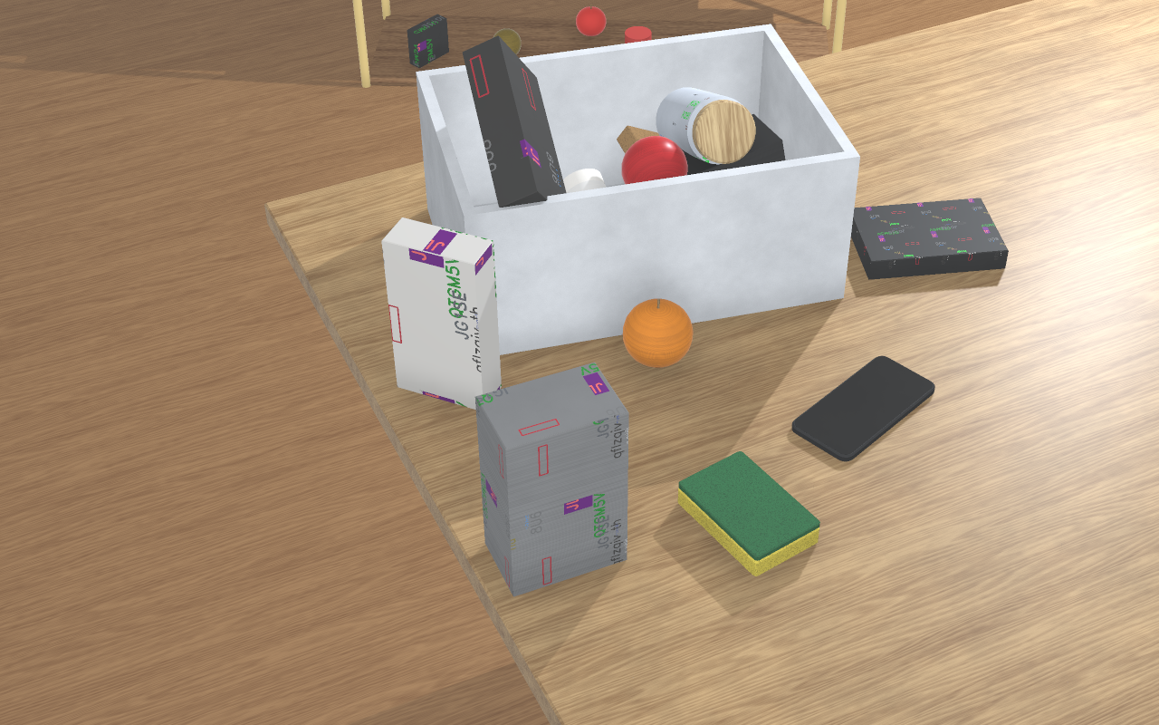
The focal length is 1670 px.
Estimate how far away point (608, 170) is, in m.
1.822
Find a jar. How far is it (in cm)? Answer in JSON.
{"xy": [706, 125], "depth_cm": 157.7}
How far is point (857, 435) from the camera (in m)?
1.519
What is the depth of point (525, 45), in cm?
327.8
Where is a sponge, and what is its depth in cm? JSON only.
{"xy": [748, 513], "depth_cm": 142.1}
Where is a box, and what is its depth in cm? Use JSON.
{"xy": [927, 238], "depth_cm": 171.9}
